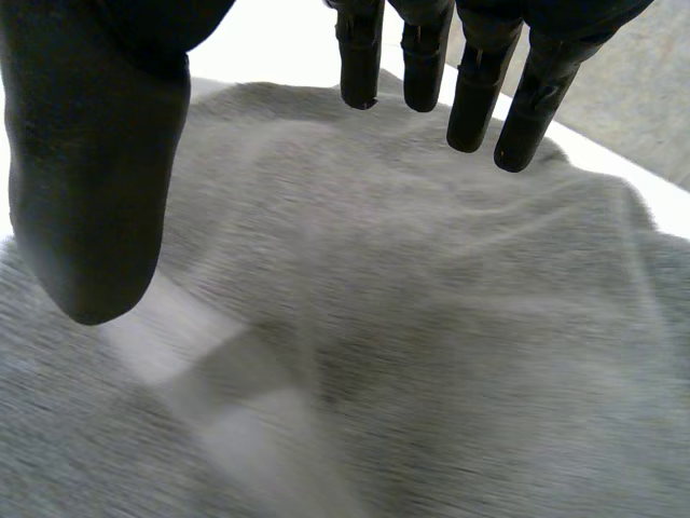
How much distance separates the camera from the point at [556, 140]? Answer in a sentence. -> From the viewpoint of this photo, the point at [556, 140] is 59.2 cm away.
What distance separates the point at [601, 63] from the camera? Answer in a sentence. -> The z-distance from the camera to the point at [601, 63] is 62.5 cm.
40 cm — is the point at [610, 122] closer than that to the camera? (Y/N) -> N
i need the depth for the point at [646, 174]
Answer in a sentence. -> The point at [646, 174] appears at a camera distance of 58.2 cm.
